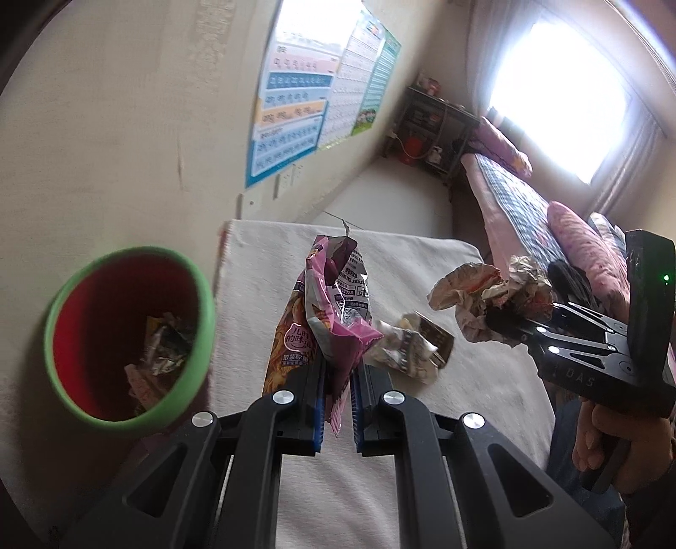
- the spot at <530, 286> distance from lens (centimeters): 15.8
- distance between the spot at <301, 360> and the spot at <344, 218> (centimeters): 126.4
- direct distance the spot at <403, 322>–the spot at <530, 286> (centimeters): 20.2
- 3D dist the spot at <442, 93> to the spot at <328, 259> (centimeters): 268.3
- nearer of the spot at <301, 360> and the spot at <403, 322>: spot at <301, 360>
- nearer item, the spot at <328, 259> vs the spot at <450, 445>: spot at <450, 445>
- the spot at <442, 93> camera depth (centimeters): 184.8
